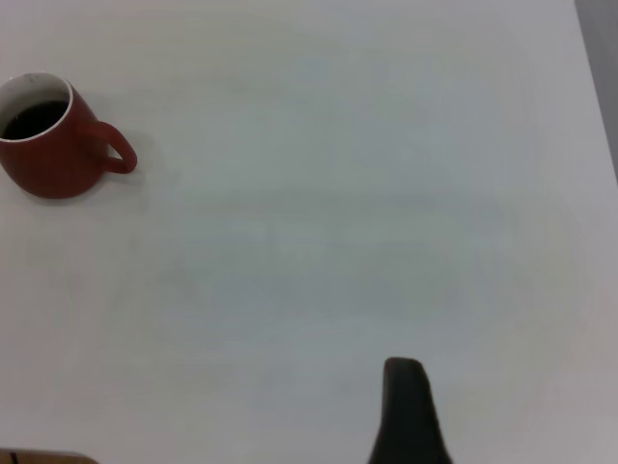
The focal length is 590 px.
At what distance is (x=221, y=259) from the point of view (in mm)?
549

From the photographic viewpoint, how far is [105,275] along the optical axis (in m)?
0.542

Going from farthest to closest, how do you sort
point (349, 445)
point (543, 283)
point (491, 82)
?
1. point (491, 82)
2. point (543, 283)
3. point (349, 445)

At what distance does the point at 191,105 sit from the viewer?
2.103 ft

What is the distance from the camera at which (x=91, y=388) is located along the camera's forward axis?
1.611 ft

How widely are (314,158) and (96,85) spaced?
10.24 inches

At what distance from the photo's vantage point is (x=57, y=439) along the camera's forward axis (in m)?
0.471

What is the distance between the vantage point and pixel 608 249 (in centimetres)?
55.4

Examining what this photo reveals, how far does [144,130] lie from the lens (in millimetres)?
625

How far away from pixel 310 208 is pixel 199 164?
12.5cm

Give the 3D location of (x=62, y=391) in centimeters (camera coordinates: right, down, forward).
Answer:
(-19.9, 12.7, 49.0)

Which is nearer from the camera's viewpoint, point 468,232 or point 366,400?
point 366,400

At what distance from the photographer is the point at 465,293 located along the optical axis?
1.747 feet

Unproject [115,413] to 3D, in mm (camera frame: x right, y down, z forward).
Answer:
(-153, 143, 481)

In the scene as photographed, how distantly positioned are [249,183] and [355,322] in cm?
18.0

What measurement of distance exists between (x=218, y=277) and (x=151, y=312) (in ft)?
0.219

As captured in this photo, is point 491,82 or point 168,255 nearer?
point 168,255
